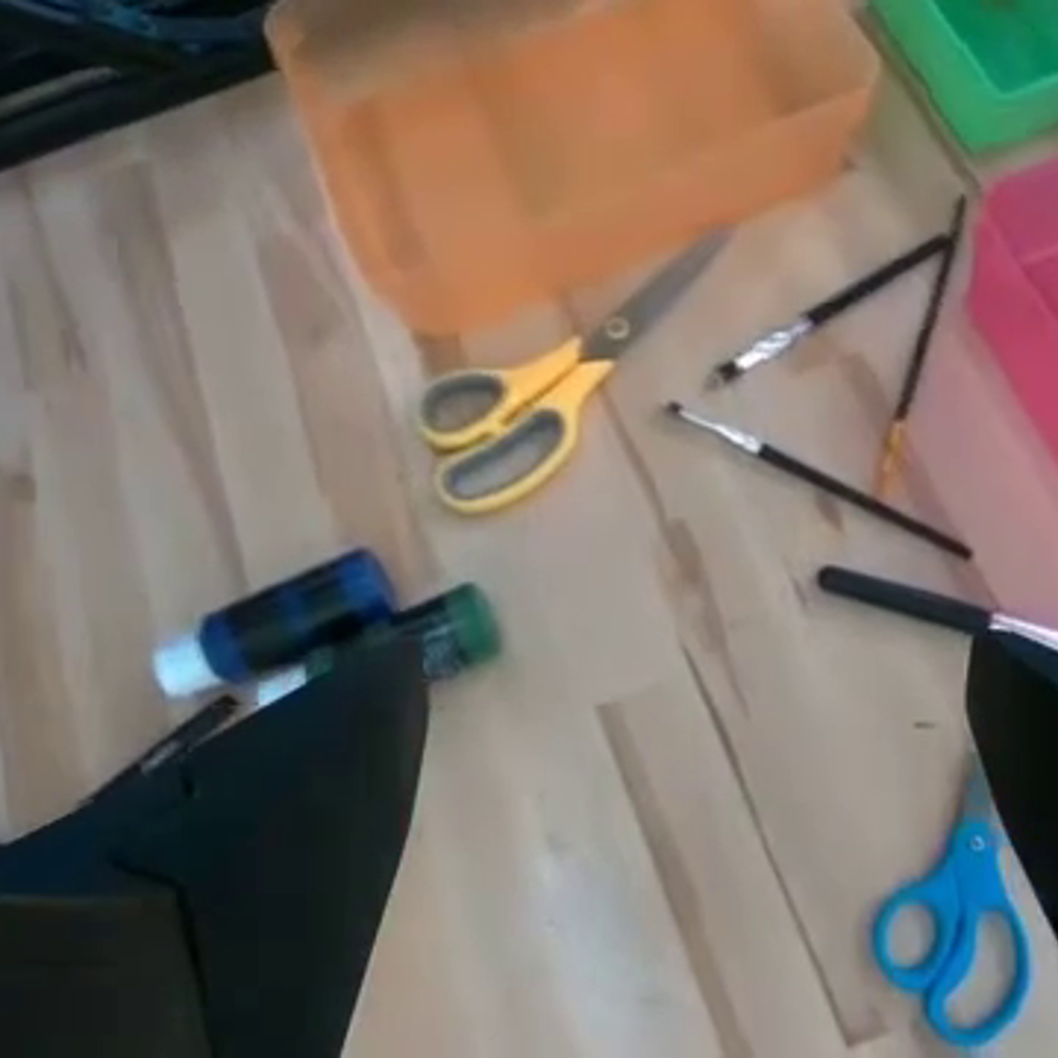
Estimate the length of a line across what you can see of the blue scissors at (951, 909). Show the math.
Real span ≈ 5.1 cm
Edge pixels: (874, 928), (1005, 896)
Apparent span = √((1005 − 874)² + (928 − 896)²) = 135 px
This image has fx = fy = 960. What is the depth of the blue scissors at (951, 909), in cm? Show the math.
Distance from the camera = focal length × real span / apparent span = 960 × 5.1 / 135 = 36.3 cm
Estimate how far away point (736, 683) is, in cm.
40.7
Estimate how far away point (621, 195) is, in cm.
43.1
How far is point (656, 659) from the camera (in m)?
0.413
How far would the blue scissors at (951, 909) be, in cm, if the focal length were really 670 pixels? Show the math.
Distance from the camera = focal length × real span / apparent span = 670 × 5.1 / 135 = 25.3 cm
